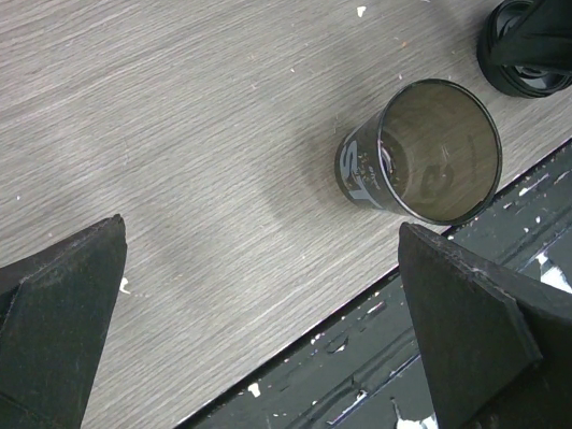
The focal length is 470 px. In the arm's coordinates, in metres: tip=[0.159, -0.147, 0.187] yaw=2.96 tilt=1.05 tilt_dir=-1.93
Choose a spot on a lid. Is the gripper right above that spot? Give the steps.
Lid: pixel (494, 57)
Spot straight below the gripper: (186, 237)
Error right in the picture: about 0.241 m
Error up in the picture: about 0.145 m
Picture right, in the arm's axes = (cos(yaw), sin(yaw)) = (cos(2.96), sin(2.96)) = (-0.984, 0.181)
Picture up, in the arm's axes = (-sin(yaw), cos(yaw)) = (-0.181, -0.984)
Move = error right * picture right + error up * picture up = 0.241 * (-0.984, 0.181) + 0.145 * (-0.181, -0.984) = (-0.263, -0.099) m
Goal = tip + move = (0.159, -0.147) + (-0.263, -0.099) = (-0.104, -0.246) m
Length of the move = sqrt((-0.263)^2 + (-0.099)^2) = 0.281 m
Lined up (within 0.02 m)? 0.281 >= 0.02, so no
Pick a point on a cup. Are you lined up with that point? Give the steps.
Cup: pixel (420, 155)
Spot straight below the gripper: (186, 237)
Error right in the picture: about 0.168 m
Error up in the picture: about 0.060 m
Picture right, in the arm's axes = (cos(yaw), sin(yaw)) = (cos(2.96), sin(2.96)) = (-0.984, 0.181)
Picture up, in the arm's axes = (-sin(yaw), cos(yaw)) = (-0.181, -0.984)
Move = error right * picture right + error up * picture up = 0.168 * (-0.984, 0.181) + 0.060 * (-0.181, -0.984) = (-0.176, -0.029) m
Goal = tip + move = (0.159, -0.147) + (-0.176, -0.029) = (-0.017, -0.176) m
Length of the move = sqrt((-0.176)^2 + (-0.029)^2) = 0.178 m
Lined up (within 0.02 m)? 0.178 >= 0.02, so no
